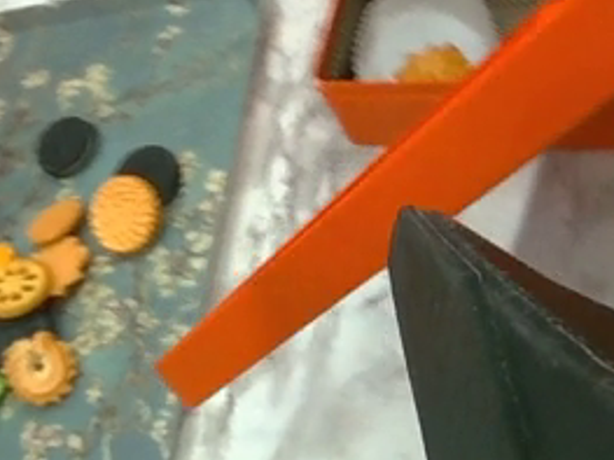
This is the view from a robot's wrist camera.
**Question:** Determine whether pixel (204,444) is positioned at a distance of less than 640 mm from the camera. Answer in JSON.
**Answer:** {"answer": true}

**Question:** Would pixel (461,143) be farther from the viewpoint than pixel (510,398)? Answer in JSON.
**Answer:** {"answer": true}

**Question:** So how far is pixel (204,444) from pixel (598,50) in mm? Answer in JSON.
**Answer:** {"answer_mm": 394}

